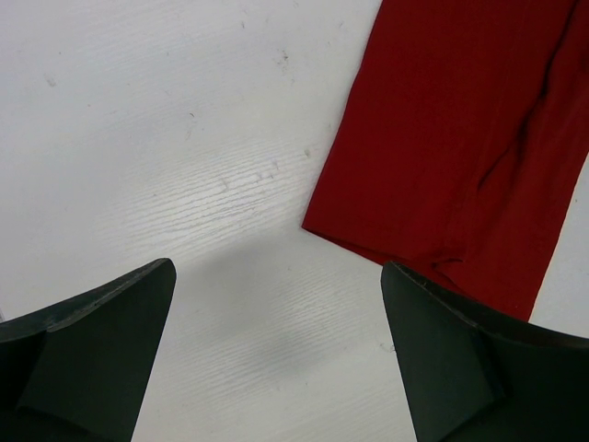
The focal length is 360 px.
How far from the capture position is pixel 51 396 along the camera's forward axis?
0.244 ft

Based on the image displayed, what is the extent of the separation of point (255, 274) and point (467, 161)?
0.220 meters

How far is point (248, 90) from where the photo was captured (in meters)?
0.312

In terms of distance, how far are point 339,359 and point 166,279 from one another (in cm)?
22.0

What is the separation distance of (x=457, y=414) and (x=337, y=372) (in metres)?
0.250

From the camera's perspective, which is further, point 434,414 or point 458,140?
point 458,140

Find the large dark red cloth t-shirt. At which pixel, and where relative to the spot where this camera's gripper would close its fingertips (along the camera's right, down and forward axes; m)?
[460,138], offset (0.161, -0.099, 0.180)

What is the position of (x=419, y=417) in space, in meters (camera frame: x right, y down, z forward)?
(0.039, 0.058, 0.108)

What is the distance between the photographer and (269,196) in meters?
0.312

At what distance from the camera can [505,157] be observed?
33.4cm

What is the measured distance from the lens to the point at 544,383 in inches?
2.18

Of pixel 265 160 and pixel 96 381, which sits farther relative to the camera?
pixel 265 160

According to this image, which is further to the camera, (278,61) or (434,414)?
(278,61)

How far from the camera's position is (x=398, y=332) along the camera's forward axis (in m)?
0.128

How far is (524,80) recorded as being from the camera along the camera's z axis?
1.106 ft

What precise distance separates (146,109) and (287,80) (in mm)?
123

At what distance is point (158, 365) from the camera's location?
299 millimetres

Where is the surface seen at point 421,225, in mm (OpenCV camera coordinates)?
(117, -2, 325)
